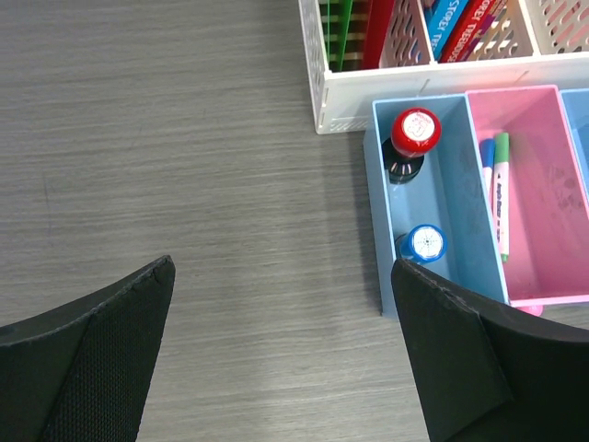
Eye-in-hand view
Where does the black red-topped stamp at (x=416, y=133) sit, left or right, with respect to the gripper?
a: right b: left
a: right
How far forward of the tool tip is the black red-topped stamp at (x=416, y=133), along the tool axis?
a: 0.08 m b: 0.14 m
b: 0.14 m
How far do the arm's fingertips sit from the pink tray at (x=553, y=212)?
a: 0.50 m b: 0.98 m c: 0.26 m
c: 0.26 m
